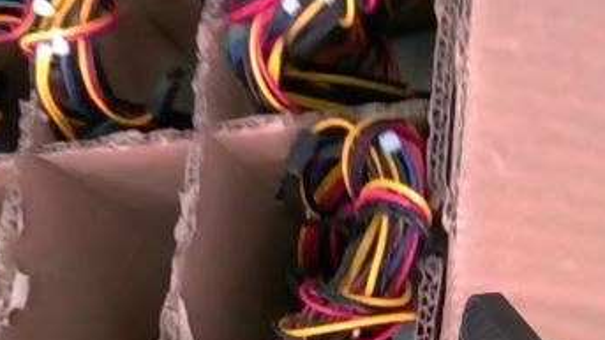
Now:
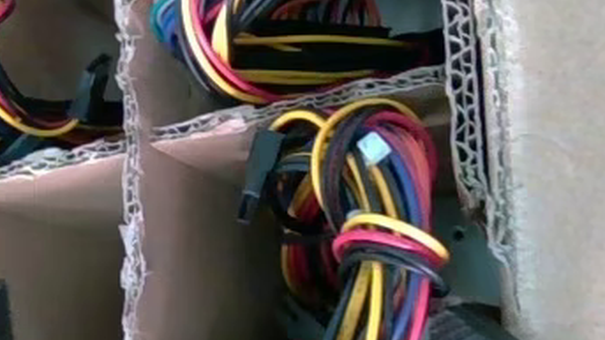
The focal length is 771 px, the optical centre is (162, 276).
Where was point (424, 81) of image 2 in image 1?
[417, 111]
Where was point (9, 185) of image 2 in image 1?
[95, 155]
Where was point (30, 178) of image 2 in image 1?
[113, 152]
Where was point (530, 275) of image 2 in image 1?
[468, 241]
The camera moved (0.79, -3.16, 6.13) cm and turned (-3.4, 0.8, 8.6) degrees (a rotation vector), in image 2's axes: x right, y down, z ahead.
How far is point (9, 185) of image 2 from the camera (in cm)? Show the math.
In image 1: (95, 155)
Lens distortion: small
With the camera's turn undone = (95, 155) rotated by (3.4, -0.8, -8.6) degrees = (62, 120)
Shift in y = 120 - 185 = -65 px
Pixels from centre = 120 - 276 = -156 px
Depth = (focal length · move down - pixels from centre · move ahead) / shift = (771 · (-3.16) - (-156) · 6.13) / (-65) = (-2436.36 - (-956.28)) / (-65) = -1480.08 / (-65) = 22.8 cm
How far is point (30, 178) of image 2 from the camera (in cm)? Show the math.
In image 1: (113, 152)
Lens distortion: small
With the camera's turn undone = (113, 152) rotated by (3.4, -0.8, -8.6) degrees = (80, 114)
Shift in y = 114 - 178 = -64 px
Pixels from centre = 114 - 276 = -162 px
Depth = (focal length · move down - pixels from centre · move ahead) / shift = (771 · (-3.16) - (-162) · 6.13) / (-64) = (-2436.36 - (-993.06)) / (-64) = -1443.3 / (-64) = 22.6 cm
